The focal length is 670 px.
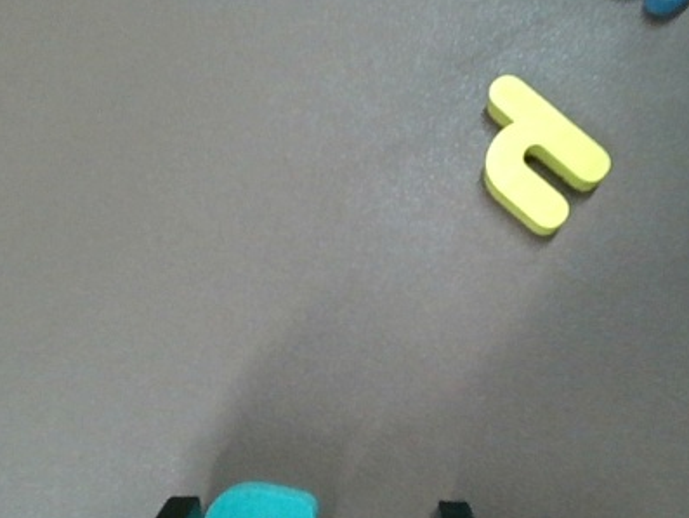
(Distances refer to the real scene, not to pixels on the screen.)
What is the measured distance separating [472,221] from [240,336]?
0.063m

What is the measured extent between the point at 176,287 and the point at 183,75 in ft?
0.178

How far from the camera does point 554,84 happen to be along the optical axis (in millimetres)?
165

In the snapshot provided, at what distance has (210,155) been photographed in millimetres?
172

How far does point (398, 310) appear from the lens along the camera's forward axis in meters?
0.162

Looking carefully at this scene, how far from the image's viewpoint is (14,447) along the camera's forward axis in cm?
16.7

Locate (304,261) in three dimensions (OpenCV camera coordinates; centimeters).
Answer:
(-1.0, 0.1, 16.6)

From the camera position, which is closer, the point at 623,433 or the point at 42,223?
the point at 623,433

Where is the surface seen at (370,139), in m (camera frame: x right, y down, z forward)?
(0.006, -0.029, 0.168)

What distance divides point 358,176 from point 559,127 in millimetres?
49

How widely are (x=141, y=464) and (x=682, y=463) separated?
0.129 m

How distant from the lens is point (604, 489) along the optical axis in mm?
151

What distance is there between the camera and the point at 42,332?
6.70 inches

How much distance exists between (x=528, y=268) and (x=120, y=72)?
0.377 ft

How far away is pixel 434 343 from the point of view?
160 mm

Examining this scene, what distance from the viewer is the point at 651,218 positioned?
15.8cm

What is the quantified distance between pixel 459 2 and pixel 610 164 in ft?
0.180

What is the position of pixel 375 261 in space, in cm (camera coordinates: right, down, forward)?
(0.8, 0.1, 16.4)

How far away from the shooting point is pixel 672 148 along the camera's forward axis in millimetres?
160
